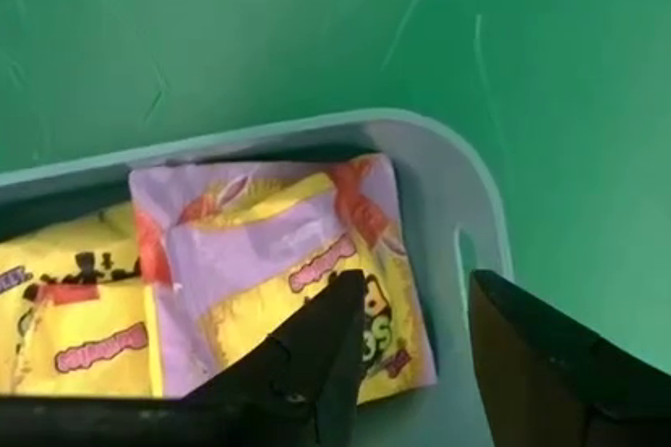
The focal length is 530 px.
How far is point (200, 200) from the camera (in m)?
0.14
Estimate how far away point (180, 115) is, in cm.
16.8
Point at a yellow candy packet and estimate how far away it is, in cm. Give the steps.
Position in the image: (81, 360)
Opposite edges: (25, 337), (148, 337)
Size in the image = 148 - 25 = 123 px
Actual size ~ 3.1 cm
Depth = focal length * actual size / size in the image = 530 * 3.1 / 123 = 13.4 cm
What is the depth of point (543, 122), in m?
0.19
